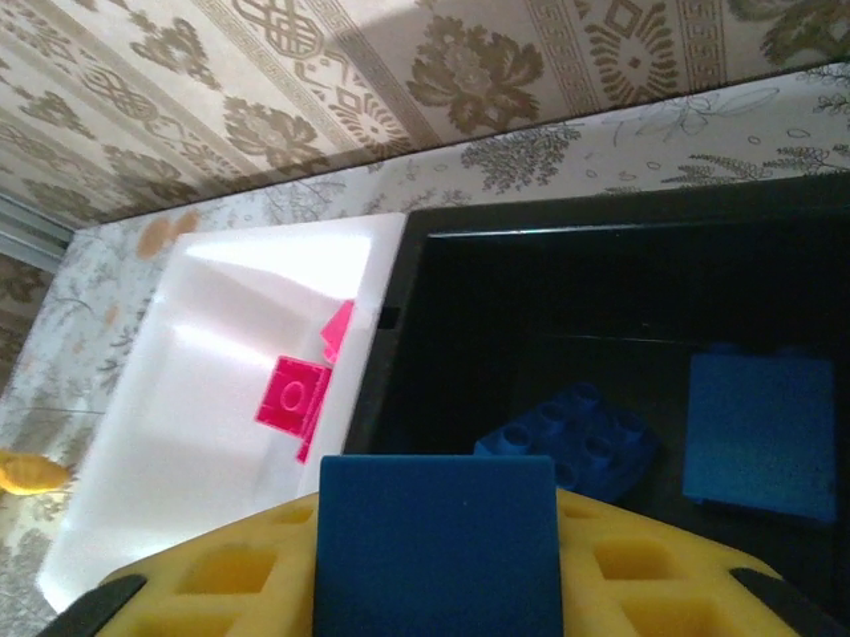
Find the depth of the dark blue lego at pixel (438, 544).

Depth: 6.6 centimeters.

